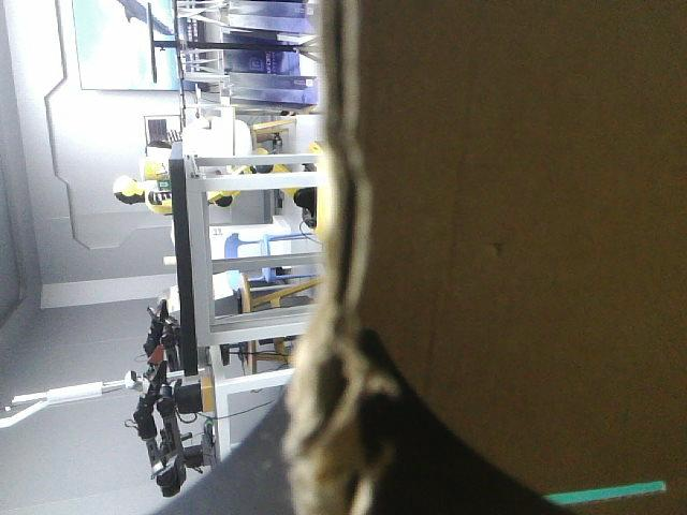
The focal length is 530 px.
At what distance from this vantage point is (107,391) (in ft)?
6.38

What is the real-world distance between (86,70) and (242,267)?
2.52 metres

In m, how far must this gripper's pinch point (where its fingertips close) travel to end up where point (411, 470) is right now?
0.05

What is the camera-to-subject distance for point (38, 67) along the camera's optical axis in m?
4.25

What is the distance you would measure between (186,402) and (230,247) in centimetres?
180.1

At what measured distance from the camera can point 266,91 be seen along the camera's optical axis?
208.3 cm

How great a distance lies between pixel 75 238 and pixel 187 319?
3321 mm

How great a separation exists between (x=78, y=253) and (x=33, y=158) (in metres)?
0.86

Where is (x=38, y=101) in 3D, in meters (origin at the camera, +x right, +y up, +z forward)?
(-2.413, 1.042, 4.301)

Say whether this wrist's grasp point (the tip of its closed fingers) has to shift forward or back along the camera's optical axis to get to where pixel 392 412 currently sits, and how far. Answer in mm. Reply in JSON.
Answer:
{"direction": "back", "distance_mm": 38}

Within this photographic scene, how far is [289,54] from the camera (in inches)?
85.75

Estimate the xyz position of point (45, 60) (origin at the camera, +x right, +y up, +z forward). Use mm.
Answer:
(-2324, 1353, 4249)

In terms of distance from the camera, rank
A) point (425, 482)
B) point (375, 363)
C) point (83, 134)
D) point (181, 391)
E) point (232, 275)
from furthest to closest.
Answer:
point (83, 134) → point (232, 275) → point (181, 391) → point (375, 363) → point (425, 482)

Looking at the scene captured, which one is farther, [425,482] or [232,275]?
[232,275]

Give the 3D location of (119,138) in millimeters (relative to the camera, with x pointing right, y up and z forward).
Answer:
(-1818, 765, 4428)

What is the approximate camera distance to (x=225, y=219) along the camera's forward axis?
15.146 ft

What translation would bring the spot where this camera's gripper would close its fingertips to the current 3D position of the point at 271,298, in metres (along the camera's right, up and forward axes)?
(-0.403, -0.368, 2.998)

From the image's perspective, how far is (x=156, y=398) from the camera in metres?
1.94

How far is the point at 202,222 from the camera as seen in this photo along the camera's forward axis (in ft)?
5.46

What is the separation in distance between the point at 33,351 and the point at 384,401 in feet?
14.31

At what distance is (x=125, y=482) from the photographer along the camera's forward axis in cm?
268.6

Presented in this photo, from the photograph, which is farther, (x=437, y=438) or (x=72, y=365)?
(x=72, y=365)

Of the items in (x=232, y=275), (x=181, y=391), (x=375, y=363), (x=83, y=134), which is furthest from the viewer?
(x=83, y=134)

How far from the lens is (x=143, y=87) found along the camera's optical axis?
4384mm

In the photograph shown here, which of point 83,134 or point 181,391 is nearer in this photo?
point 181,391

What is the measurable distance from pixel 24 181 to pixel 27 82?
799 millimetres

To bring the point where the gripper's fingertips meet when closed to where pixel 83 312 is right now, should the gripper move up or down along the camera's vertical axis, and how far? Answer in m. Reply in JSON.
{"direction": "down", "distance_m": 0.639}
